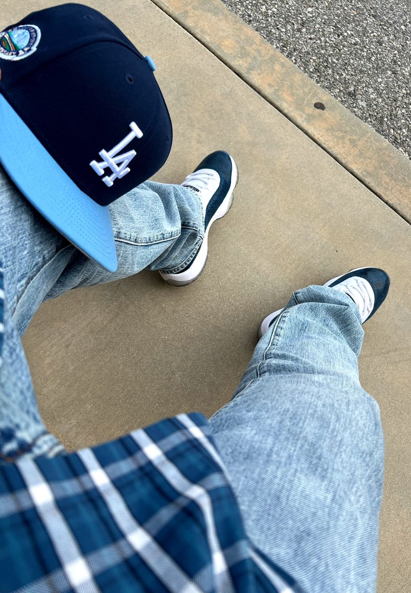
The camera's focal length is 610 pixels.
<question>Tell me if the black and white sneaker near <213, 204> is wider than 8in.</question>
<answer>no</answer>
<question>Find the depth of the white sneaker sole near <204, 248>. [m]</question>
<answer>1.03m.</answer>
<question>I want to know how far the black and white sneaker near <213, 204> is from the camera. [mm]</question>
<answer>Estimated at 1050mm.</answer>
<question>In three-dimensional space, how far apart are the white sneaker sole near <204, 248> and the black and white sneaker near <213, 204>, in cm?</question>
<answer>My estimate is 8cm.</answer>
